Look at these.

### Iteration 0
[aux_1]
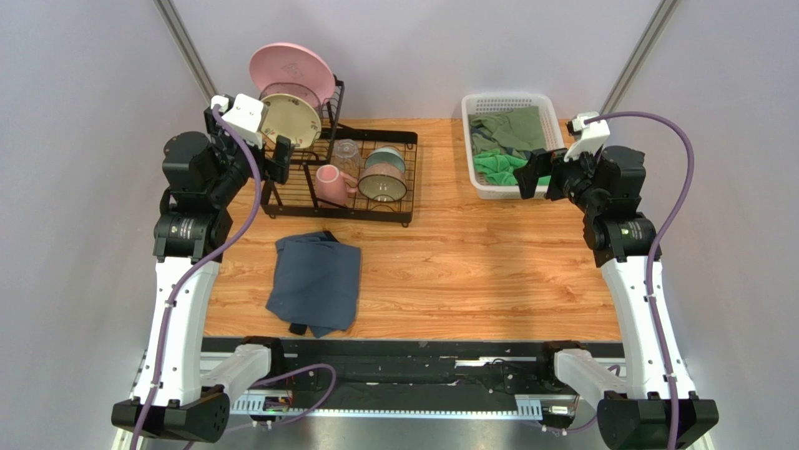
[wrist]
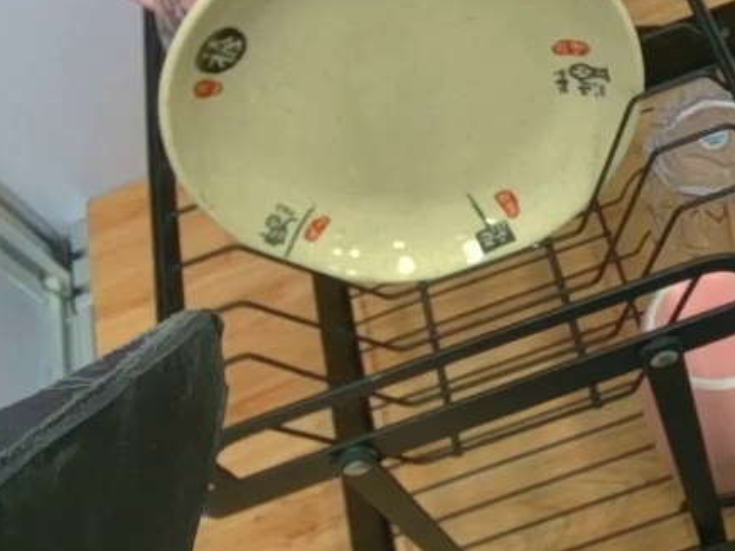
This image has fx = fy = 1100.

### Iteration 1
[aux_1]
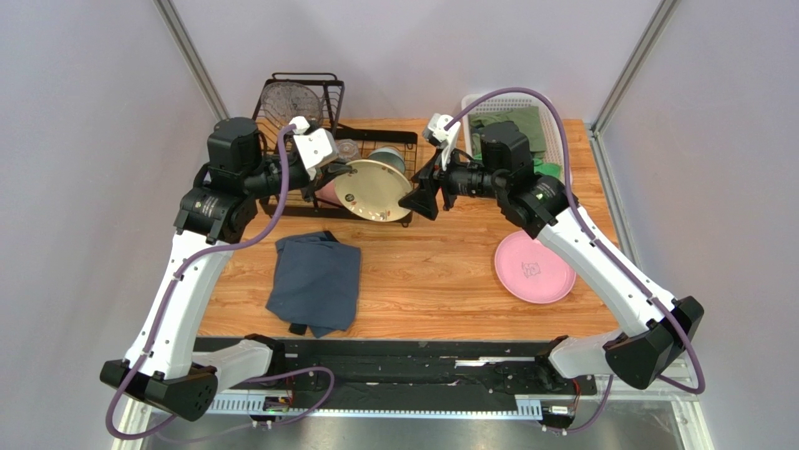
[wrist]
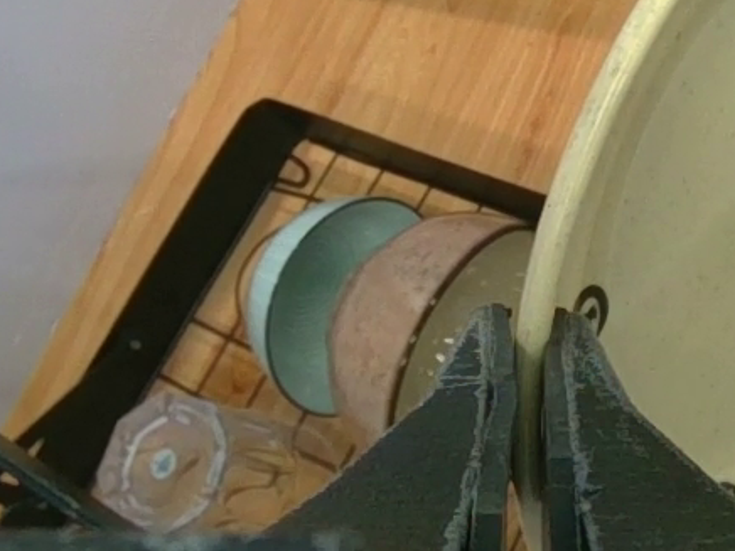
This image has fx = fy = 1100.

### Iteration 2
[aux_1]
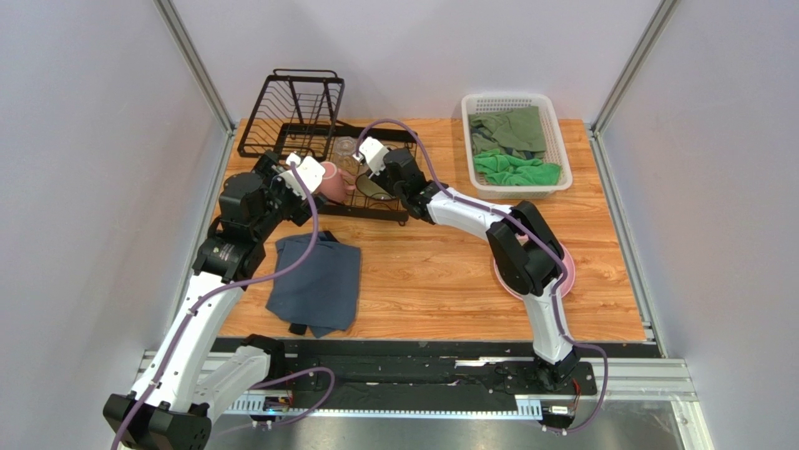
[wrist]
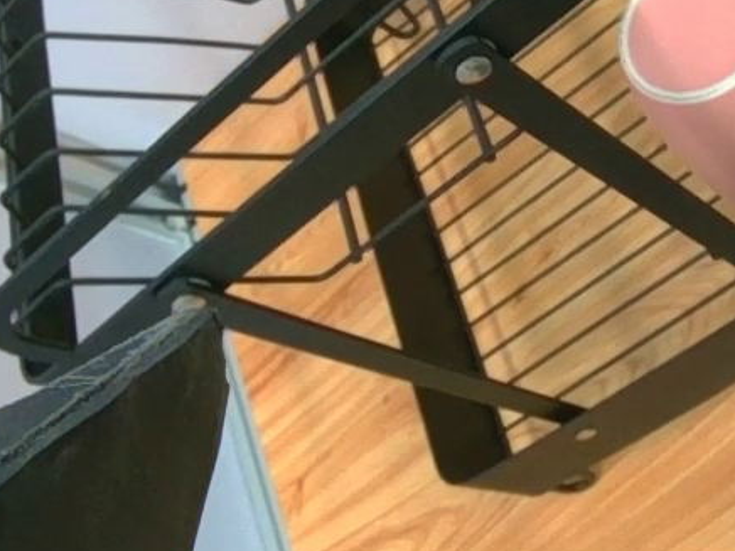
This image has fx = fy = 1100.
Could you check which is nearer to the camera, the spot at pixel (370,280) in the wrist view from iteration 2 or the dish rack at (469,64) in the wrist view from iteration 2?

the dish rack at (469,64) in the wrist view from iteration 2

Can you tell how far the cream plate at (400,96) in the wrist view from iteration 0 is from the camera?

around 36.3 cm

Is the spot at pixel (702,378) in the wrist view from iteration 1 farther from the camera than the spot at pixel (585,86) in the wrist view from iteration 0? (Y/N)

N

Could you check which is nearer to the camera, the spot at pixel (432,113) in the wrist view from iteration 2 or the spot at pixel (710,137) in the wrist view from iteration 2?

the spot at pixel (432,113) in the wrist view from iteration 2

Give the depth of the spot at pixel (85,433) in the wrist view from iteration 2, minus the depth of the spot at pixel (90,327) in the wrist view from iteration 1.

-61.5 cm

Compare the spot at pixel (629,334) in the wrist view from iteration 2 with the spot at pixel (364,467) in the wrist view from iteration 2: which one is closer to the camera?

the spot at pixel (629,334) in the wrist view from iteration 2

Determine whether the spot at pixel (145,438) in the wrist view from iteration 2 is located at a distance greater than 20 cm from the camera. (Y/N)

N

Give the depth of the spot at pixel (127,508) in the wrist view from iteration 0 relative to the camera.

around 11.9 cm

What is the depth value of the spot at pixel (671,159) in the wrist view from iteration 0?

around 49.0 cm

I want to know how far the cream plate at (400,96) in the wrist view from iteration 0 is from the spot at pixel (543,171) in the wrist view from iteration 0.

around 5.9 cm

